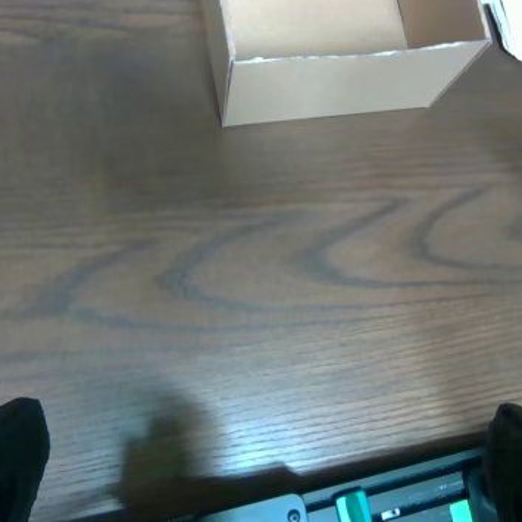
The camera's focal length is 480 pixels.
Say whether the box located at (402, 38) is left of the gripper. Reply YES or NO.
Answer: NO
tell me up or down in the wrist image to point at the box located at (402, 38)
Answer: up
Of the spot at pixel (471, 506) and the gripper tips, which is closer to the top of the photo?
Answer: the gripper tips
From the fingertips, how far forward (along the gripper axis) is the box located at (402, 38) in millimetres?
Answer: 419
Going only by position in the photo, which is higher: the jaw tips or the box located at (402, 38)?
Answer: the box located at (402, 38)
